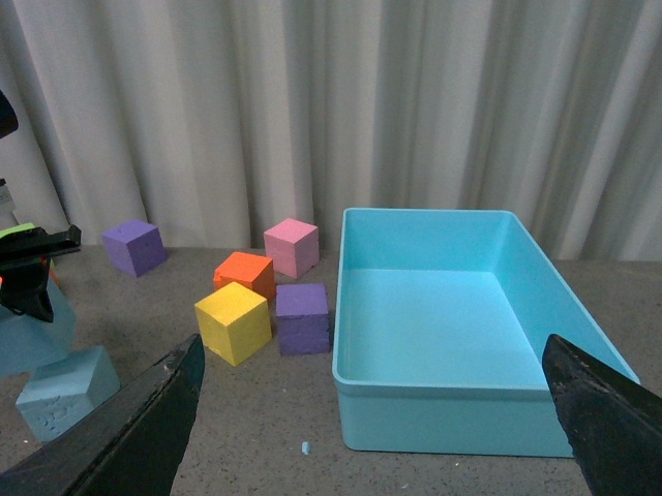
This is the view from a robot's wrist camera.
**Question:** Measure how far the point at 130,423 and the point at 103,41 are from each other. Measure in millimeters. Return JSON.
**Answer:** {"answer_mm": 661}

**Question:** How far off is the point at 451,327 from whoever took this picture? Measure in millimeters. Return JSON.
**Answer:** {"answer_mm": 520}

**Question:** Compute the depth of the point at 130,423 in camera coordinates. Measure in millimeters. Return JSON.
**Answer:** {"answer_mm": 69}

